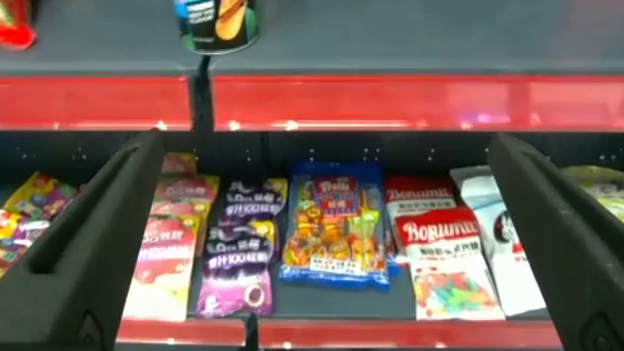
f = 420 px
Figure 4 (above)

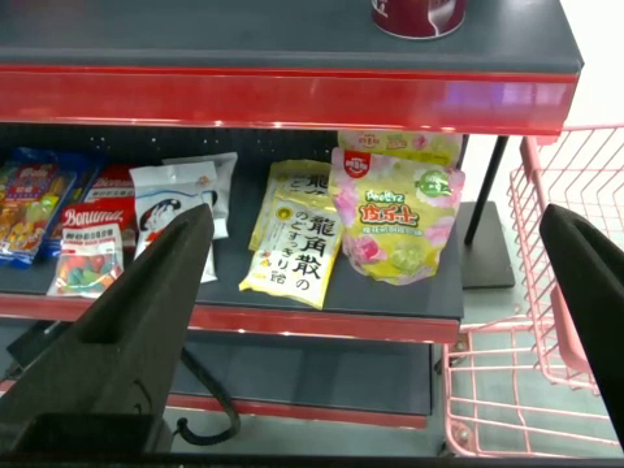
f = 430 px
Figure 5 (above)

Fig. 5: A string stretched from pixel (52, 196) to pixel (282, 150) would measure 0.404m.
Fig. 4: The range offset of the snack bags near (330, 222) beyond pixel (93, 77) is 0.361m.
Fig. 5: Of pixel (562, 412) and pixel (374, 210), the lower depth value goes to pixel (374, 210).
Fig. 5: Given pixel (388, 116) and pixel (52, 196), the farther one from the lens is pixel (52, 196).
